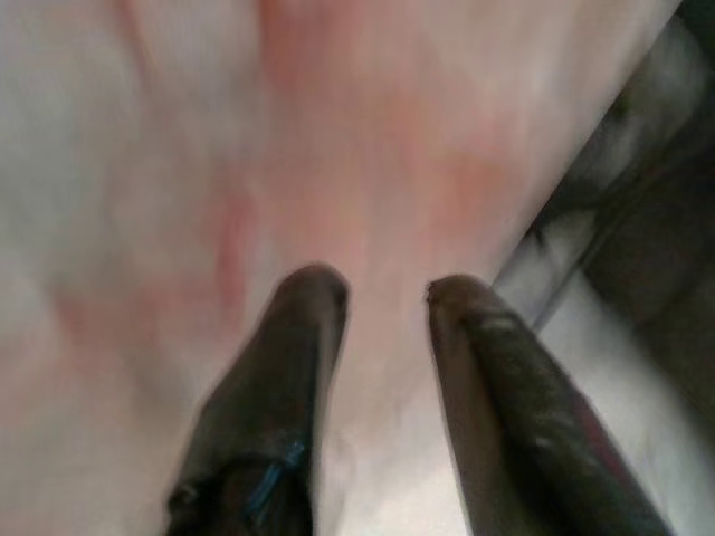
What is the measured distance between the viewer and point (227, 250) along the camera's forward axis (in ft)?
0.541

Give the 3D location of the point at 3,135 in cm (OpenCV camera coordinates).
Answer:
(-8.0, -2.9, 10.2)

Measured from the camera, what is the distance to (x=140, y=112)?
0.360 feet

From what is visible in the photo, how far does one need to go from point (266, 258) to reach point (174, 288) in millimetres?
36

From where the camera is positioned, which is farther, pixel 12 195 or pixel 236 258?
pixel 236 258

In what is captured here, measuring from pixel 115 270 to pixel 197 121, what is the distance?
64 mm

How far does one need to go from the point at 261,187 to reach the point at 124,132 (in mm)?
44

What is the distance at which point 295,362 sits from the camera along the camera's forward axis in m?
0.062

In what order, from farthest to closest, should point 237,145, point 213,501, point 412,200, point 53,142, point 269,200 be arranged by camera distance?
1. point 412,200
2. point 269,200
3. point 237,145
4. point 53,142
5. point 213,501

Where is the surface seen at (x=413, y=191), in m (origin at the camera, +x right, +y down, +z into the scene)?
(0.023, -0.029, 0.182)

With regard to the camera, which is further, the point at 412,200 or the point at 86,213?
the point at 412,200

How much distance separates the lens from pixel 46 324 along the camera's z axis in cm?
15.8

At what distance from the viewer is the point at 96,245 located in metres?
0.138

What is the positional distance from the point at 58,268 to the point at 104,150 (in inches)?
1.92

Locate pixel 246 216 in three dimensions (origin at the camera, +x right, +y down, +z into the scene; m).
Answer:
(-0.038, -0.016, 0.154)

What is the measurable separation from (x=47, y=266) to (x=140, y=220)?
0.104 feet

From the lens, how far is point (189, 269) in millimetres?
165

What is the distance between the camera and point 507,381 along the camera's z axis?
0.203ft

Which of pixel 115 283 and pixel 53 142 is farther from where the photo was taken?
pixel 115 283

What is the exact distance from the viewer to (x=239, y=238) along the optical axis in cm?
16.2

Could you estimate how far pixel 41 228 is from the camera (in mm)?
126

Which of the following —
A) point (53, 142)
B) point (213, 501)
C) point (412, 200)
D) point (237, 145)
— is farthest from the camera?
point (412, 200)

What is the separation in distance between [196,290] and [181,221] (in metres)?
0.041
